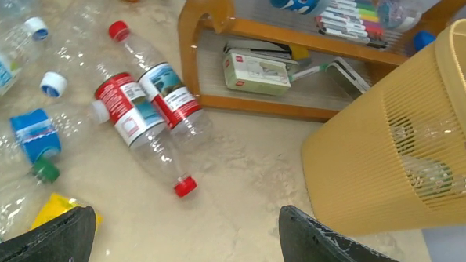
Operator: Would cropping away the left half of the photo leave the bin at (x=395, y=175) in it?
Robot: yes
Operator: Is the claim 'the bin at (x=395, y=175) is not on the left side of the photo' correct?
Robot: yes
